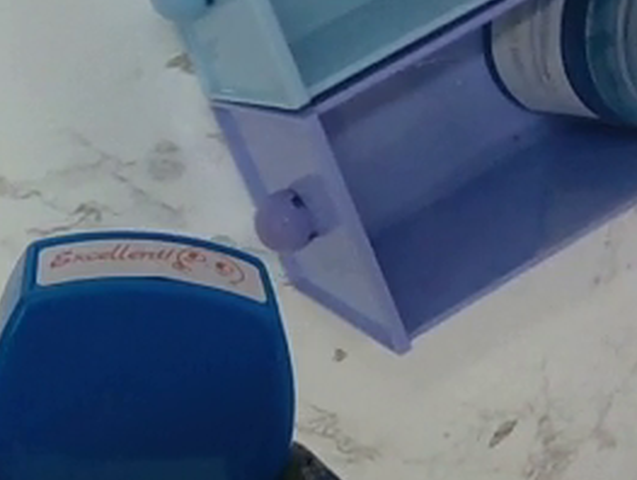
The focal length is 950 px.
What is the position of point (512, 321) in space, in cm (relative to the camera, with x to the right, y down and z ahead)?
(7.2, 3.2, 38.0)

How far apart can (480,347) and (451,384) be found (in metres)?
0.02

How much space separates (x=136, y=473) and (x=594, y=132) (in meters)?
0.27

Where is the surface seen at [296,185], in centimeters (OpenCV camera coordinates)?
(-0.7, -1.6, 28.5)

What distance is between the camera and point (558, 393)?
1.295 feet

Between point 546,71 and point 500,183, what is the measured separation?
41 mm

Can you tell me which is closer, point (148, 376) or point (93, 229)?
point (148, 376)

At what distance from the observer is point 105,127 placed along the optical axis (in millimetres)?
305

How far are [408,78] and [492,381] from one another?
12.3 cm

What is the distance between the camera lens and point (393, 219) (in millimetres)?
348

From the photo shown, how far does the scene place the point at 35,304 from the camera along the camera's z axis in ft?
0.37

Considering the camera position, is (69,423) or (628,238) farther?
(628,238)

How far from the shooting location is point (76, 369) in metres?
0.12

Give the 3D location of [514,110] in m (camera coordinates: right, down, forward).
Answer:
(0.067, -0.045, 0.360)

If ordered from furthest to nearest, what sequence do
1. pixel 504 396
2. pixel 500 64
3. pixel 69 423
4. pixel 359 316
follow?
pixel 504 396 > pixel 500 64 > pixel 359 316 > pixel 69 423

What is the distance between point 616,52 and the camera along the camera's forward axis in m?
0.29

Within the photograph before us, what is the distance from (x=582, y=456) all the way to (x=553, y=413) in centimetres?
2.6

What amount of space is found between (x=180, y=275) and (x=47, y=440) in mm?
28

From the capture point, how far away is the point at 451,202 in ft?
1.14

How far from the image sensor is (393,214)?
348 millimetres

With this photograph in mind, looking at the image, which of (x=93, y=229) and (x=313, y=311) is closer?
(x=93, y=229)

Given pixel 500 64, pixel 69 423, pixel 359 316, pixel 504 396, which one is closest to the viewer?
pixel 69 423

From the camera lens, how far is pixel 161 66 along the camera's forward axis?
309 millimetres
